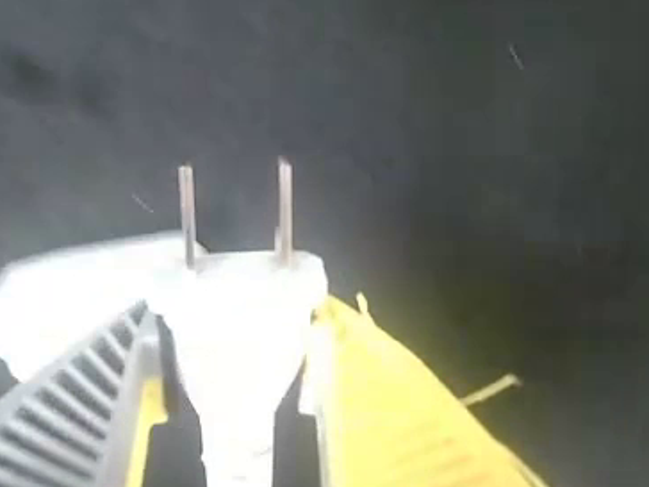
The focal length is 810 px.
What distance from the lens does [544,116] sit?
19.7 centimetres

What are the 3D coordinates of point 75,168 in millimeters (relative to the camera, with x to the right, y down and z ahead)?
(-60, -18, 193)

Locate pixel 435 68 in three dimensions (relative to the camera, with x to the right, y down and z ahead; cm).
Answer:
(2.6, -4.1, 18.9)

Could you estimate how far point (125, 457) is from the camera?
9.4cm

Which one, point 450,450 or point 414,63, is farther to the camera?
point 414,63

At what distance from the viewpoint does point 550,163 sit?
0.20 meters

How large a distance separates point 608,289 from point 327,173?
0.275 ft

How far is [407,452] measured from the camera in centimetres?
9.6

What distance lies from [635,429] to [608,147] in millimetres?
92

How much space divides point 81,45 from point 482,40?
0.300 ft

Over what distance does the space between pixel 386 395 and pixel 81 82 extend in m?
0.11

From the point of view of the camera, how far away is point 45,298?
0.21 meters

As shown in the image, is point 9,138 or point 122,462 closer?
point 122,462

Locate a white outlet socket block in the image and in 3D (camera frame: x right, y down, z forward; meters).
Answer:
(56, 302), at (-0.070, 0.015, 0.210)

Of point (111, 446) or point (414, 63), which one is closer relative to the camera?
point (111, 446)

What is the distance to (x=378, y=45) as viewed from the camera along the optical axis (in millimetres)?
185

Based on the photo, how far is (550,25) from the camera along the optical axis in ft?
0.61

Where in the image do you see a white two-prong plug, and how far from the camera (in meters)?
(234, 320), 0.124 meters

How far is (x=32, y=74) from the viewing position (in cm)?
18.0
